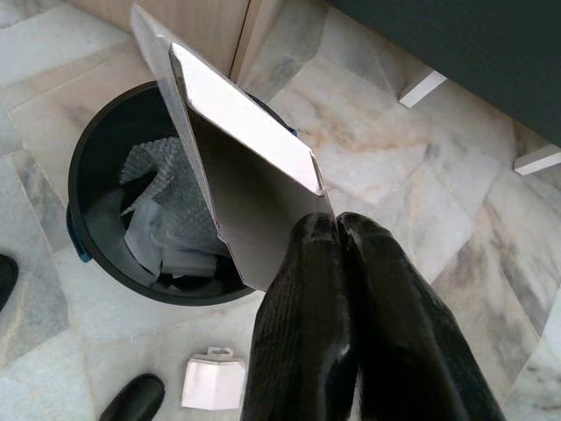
> Estimate the distance between the camera and the spot at pixel column 124, row 239.
20.5 inches.
> How far off is the spot at pixel column 202, row 26 from whoever took this picture?
23.9 inches.
> Estimate the distance between the camera and the spot at pixel column 83, row 176.
16.3 inches.
> I'd like to know which is nearer the camera: the spot at pixel column 383, row 127 or the spot at pixel column 94, row 39.
The spot at pixel column 94, row 39.
